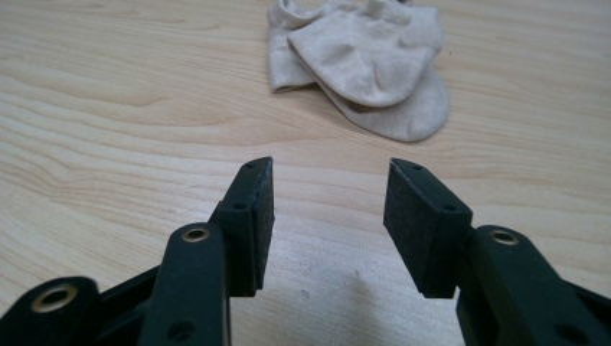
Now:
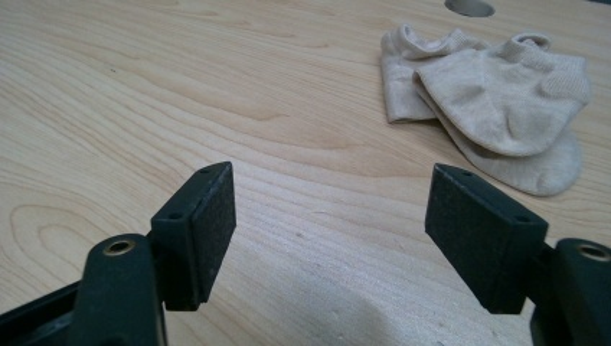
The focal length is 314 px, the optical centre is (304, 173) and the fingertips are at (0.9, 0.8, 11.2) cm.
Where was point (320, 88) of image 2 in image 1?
[206, 68]
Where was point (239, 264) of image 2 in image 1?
[102, 248]
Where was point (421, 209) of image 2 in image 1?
[299, 170]
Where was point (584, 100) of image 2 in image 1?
[436, 46]
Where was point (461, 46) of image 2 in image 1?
[338, 11]
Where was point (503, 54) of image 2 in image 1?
[369, 12]
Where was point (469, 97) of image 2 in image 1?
[339, 56]
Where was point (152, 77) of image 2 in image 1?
[22, 75]
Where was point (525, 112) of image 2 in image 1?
[389, 64]
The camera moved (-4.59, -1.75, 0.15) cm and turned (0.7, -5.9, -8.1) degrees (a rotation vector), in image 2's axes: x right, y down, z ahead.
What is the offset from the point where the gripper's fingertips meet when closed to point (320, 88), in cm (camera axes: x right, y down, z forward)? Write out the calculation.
In image 1: (206, 68)
Lens distortion: small
With the camera's turn undone = (206, 68) rotated by (-0.7, 5.9, 8.1) degrees = (256, 65)
Disparity in x = 256 - 320 = -64 px
Pixels from centre = 256 - 304 = -48 px
Depth = (focal length · move right - pixels from centre · move ahead) / disparity = (314 · (-4.59) - (-48) · 0.15) / (-64) = (-1441.26 - (-7.2)) / (-64) = -1434.06 / (-64) = 22.4 cm
Right of the camera = (x - centre x) · depth / focal length = (320 - 304) · 22.4 / 314 = 1.1 cm
Down from the camera = (y - centre y) · depth / focal length = (88 - 173) · 22.4 / 314 = -6.1 cm
Offset = (right, down, depth) - fingertips = (1.1, -6.1, 22.4) - (0.9, 0.8, 11.2) = (0.2, -6.9, 11.2) cm
Between the fingers? no
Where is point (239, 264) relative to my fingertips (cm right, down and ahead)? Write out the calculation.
In image 1: (102, 248)
Lens distortion: small
With the camera's turn undone = (102, 248) rotated by (-0.7, 5.9, 8.1) degrees = (136, 222)
Disparity in x = 136 - 239 = -103 px
Pixels from centre = 136 - 304 = -168 px
Depth = (focal length · move right - pixels from centre · move ahead) / disparity = (314 · (-4.59) - (-168) · 0.15) / (-103) = (-1441.26 - (-25.2)) / (-103) = -1416.06 / (-103) = 13.7 cm
Right of the camera = (x - centre x) · depth / focal length = (239 - 304) · 13.7 / 314 = -2.8 cm
Down from the camera = (y - centre y) · depth / focal length = (264 - 173) · 13.7 / 314 = 4.0 cm
Offset = (right, down, depth) - fingertips = (-2.8, 4.0, 13.7) - (0.9, 0.8, 11.2) = (-3.7, 3.2, 2.5) cm
Between the fingers? no
